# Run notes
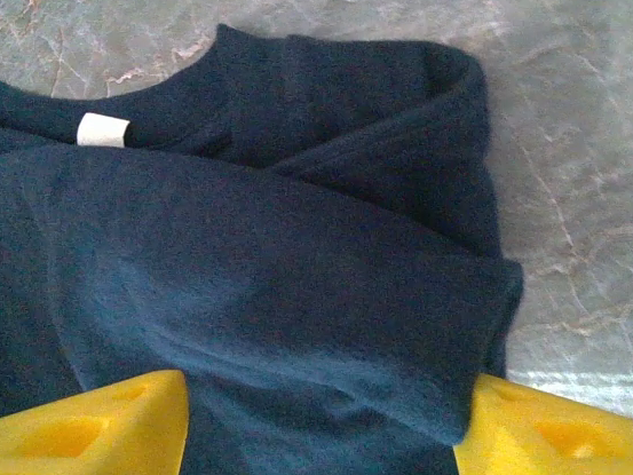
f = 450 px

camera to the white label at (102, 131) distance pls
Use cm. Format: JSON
{"value_cm": 16.8}

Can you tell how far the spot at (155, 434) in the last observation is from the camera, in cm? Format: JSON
{"value_cm": 7.6}

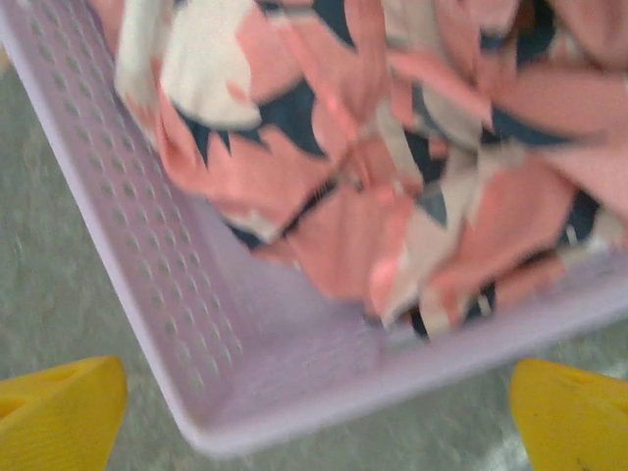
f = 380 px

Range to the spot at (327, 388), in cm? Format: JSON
{"value_cm": 16.0}

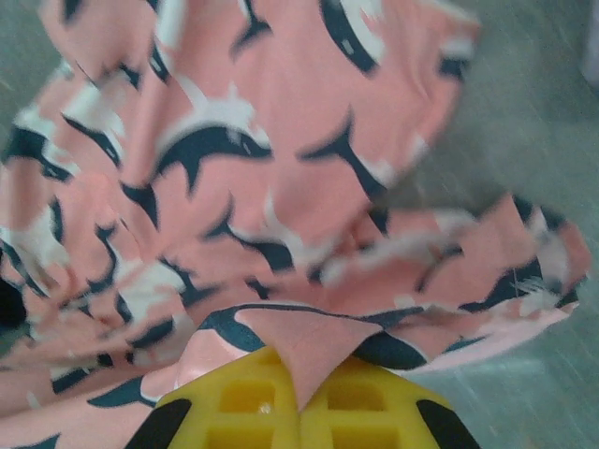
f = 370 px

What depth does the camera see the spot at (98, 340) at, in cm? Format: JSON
{"value_cm": 37.0}

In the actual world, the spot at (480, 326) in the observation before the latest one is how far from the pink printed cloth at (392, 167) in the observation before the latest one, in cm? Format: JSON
{"value_cm": 9.7}

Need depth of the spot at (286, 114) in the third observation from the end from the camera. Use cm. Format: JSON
{"value_cm": 13.1}

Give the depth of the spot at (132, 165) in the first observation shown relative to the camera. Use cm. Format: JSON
{"value_cm": 13.5}

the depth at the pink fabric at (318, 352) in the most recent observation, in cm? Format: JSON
{"value_cm": 7.8}

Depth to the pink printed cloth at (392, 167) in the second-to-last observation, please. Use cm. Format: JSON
{"value_cm": 20.9}

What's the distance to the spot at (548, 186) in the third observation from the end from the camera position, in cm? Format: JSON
{"value_cm": 11.7}

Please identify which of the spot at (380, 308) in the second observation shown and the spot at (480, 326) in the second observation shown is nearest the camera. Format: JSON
{"value": "spot at (480, 326) in the second observation shown"}

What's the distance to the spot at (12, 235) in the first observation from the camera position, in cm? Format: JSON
{"value_cm": 17.3}

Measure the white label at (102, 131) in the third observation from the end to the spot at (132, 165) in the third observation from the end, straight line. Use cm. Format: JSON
{"value_cm": 4.6}

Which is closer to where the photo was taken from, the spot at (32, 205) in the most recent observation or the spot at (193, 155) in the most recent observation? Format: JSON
{"value": "spot at (193, 155) in the most recent observation"}

